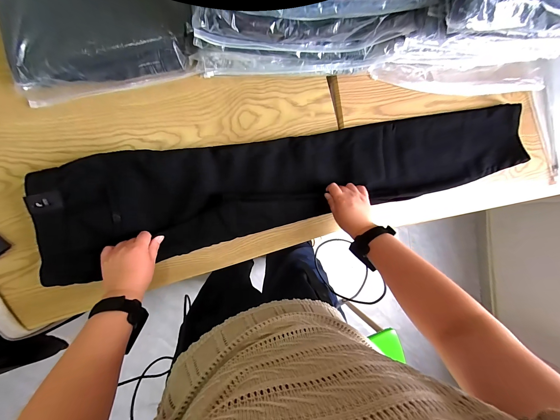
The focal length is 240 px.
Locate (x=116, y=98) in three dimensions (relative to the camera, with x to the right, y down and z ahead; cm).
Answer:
(-31.1, -21.1, 45.0)

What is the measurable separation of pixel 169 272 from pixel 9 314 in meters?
0.274

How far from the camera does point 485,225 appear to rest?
144.5 centimetres

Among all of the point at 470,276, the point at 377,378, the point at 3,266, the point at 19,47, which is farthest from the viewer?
the point at 470,276

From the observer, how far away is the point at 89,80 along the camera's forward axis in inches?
16.75

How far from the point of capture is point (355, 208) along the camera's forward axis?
1.509 ft

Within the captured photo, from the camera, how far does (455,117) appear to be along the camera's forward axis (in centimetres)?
56.1

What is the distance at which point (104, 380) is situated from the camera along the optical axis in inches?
10.87

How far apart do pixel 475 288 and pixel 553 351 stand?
0.389 metres

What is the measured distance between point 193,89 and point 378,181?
432 millimetres

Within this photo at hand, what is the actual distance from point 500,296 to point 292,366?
1.765m

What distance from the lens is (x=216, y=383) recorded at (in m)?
0.263

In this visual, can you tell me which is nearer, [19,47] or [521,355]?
[521,355]

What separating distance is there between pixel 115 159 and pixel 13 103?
209mm

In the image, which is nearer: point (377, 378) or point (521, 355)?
point (377, 378)

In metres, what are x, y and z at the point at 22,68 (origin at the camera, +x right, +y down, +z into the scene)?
(-0.415, -0.228, 0.381)

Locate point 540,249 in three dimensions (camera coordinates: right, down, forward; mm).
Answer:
(1298, 200, 1180)

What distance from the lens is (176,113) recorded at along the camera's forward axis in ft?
1.517

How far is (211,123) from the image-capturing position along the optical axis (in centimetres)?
47.8

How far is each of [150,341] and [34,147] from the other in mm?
1042

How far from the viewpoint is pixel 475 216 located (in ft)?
4.783

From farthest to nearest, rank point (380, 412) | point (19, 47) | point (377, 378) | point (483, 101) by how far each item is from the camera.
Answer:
point (483, 101) > point (19, 47) > point (377, 378) > point (380, 412)
